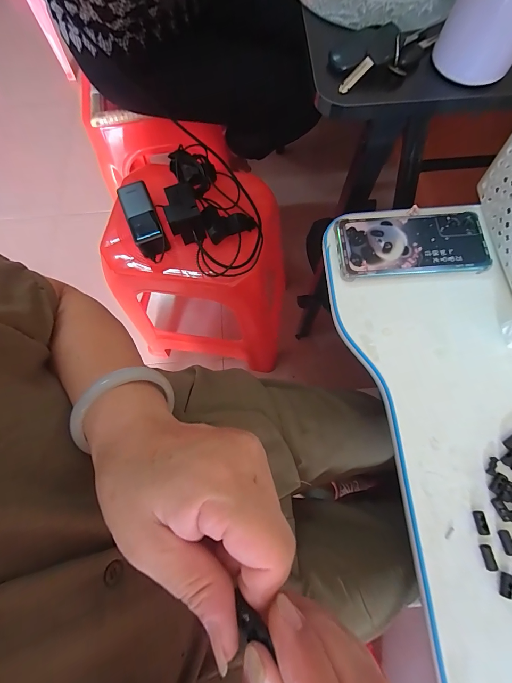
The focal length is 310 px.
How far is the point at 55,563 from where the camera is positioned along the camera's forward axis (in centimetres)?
17.2

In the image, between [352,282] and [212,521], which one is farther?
[352,282]

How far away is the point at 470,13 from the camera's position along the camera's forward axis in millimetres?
279

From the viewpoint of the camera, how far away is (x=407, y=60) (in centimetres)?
31.4

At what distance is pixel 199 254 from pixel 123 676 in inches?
20.19

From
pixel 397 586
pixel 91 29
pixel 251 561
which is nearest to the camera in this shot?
pixel 251 561

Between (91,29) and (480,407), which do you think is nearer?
(480,407)

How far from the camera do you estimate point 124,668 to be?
0.197 m

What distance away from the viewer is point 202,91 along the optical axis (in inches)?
24.87

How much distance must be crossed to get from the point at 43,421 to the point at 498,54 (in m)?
0.489

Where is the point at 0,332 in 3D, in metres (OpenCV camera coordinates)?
(-0.164, -0.006, 0.200)

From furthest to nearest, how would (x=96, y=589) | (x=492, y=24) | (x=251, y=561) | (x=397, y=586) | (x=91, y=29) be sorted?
(x=91, y=29) > (x=397, y=586) > (x=492, y=24) > (x=96, y=589) > (x=251, y=561)

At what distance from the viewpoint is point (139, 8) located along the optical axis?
442 millimetres

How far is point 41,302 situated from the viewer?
248 millimetres

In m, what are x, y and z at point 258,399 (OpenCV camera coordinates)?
(0.004, 0.073, 0.395)

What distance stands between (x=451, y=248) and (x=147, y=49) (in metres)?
0.642

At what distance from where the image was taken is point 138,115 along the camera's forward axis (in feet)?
2.189

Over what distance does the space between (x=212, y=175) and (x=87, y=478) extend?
59.1cm

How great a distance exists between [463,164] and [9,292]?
1.959ft

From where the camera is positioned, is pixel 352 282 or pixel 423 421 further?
pixel 352 282

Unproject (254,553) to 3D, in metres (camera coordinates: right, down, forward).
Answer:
(-0.001, 0.083, 0.123)

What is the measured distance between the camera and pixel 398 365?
0.332m

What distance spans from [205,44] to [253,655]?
82.3 cm
